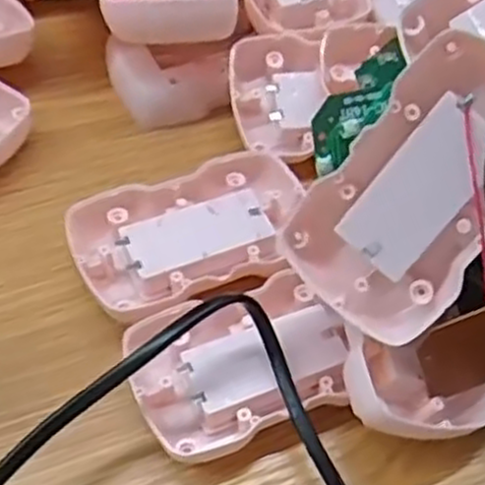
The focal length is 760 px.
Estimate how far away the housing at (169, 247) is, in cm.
29.0
